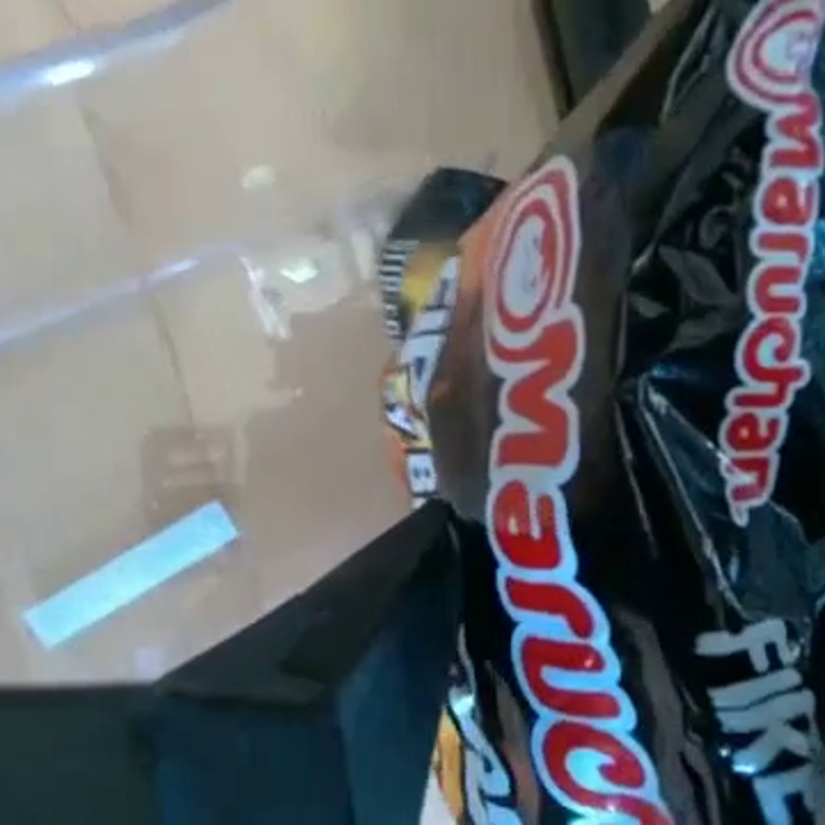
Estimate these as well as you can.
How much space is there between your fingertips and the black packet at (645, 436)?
4.2 centimetres
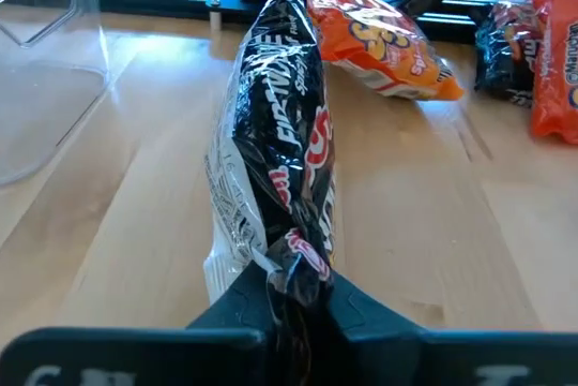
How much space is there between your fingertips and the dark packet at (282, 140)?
3.7 centimetres
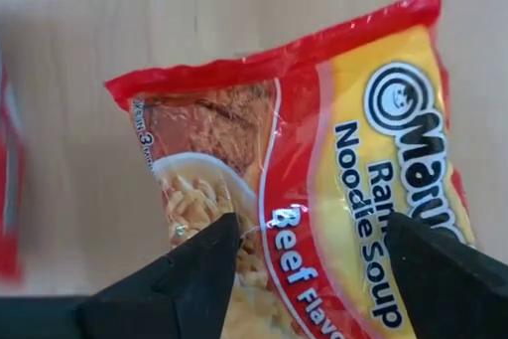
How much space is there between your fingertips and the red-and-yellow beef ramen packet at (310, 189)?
1.7 centimetres
